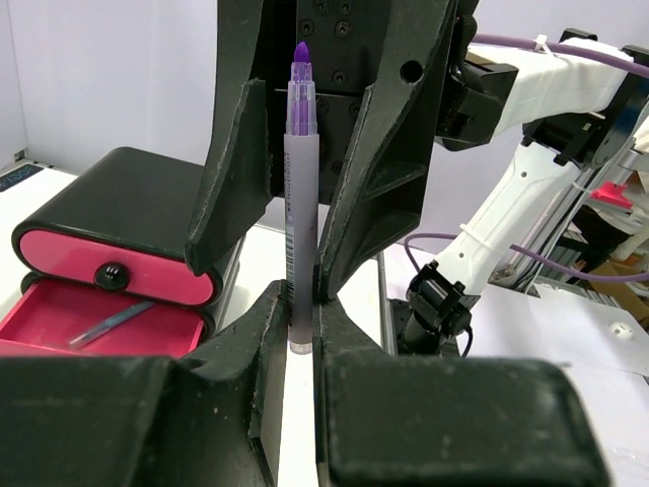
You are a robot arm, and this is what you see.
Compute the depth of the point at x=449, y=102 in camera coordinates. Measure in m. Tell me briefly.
0.253 metres or so.
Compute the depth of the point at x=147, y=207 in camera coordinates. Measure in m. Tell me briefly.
0.412 metres or so.
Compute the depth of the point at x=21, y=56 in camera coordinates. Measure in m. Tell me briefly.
0.701 metres or so.
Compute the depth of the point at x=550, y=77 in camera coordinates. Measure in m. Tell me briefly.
0.322 metres or so.
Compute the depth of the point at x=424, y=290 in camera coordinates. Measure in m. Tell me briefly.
0.539 metres or so.
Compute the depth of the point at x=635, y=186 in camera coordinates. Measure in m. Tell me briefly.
1.362 metres or so.
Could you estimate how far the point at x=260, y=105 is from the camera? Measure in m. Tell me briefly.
That's 0.151 metres.
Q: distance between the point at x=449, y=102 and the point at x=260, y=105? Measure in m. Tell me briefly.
0.152 metres or so.
